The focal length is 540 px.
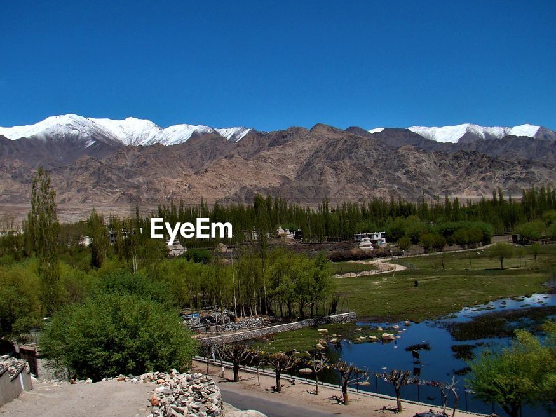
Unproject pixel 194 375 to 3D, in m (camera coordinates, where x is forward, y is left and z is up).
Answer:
(20.01, 3.18, -6.35)

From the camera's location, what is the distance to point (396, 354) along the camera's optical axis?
122 ft

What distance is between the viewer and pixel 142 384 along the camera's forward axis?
18.9 meters

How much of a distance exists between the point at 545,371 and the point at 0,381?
17.8 m

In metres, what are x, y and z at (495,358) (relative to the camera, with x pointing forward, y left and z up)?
(21.79, -8.71, -6.01)

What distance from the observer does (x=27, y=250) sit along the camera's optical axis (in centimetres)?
7043

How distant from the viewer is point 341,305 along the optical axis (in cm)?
5846

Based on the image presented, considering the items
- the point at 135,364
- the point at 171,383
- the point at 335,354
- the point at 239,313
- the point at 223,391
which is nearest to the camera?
the point at 171,383

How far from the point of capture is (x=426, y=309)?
5375 centimetres

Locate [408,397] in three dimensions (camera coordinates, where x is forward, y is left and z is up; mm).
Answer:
(27344, -6599, -9623)

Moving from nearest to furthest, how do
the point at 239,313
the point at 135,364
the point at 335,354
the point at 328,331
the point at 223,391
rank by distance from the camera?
the point at 135,364, the point at 223,391, the point at 335,354, the point at 328,331, the point at 239,313

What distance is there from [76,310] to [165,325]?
5.90 m

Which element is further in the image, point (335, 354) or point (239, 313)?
point (239, 313)

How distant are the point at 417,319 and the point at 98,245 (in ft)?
116

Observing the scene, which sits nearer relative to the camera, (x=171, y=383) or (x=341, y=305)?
(x=171, y=383)

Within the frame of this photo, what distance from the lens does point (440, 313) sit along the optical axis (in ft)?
171

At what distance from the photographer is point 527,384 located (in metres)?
19.0

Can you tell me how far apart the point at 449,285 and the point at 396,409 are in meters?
48.1

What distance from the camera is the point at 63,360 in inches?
982

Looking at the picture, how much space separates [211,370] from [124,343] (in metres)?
10.9

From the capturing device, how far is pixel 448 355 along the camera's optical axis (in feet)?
119

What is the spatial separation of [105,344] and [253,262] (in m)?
31.9

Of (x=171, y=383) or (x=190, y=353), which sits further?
(x=190, y=353)
